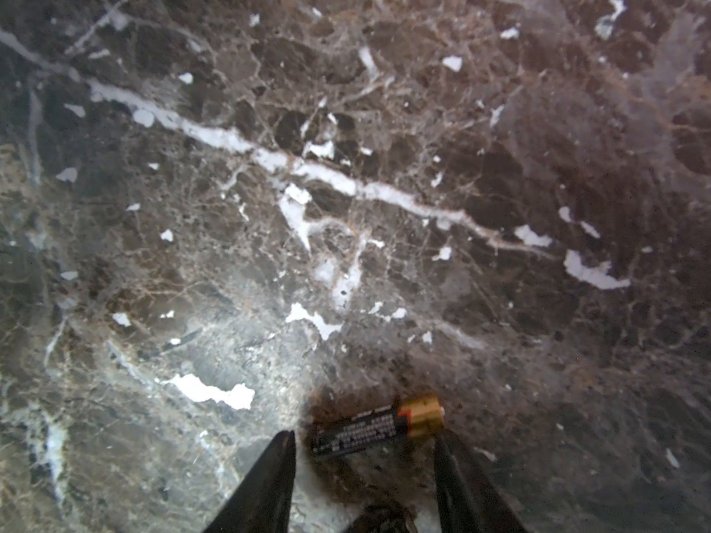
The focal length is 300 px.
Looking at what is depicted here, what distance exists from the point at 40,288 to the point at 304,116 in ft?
0.384

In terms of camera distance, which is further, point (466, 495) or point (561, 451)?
point (561, 451)

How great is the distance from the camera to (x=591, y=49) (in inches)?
3.82

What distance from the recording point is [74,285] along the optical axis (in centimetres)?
11.5

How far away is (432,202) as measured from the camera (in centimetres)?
10.1

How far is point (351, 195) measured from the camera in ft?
0.342

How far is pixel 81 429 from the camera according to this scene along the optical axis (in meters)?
0.113

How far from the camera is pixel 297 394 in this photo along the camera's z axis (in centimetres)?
10.4

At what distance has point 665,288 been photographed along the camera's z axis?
0.093 metres

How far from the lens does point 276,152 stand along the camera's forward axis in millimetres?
107

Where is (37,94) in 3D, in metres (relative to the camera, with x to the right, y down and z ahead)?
(-0.120, -0.061, 0.118)

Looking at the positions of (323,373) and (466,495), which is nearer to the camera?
(466,495)

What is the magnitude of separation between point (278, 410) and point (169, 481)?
0.049 metres

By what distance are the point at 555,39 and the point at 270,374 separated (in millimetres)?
142

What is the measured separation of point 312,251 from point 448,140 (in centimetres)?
5.8

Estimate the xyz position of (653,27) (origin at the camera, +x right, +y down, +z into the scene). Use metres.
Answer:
(0.095, -0.071, 0.095)

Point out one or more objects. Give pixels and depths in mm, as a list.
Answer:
- battery (376,432): 94 mm
- marble table (355,184): 104 mm

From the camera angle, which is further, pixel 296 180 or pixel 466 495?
pixel 296 180
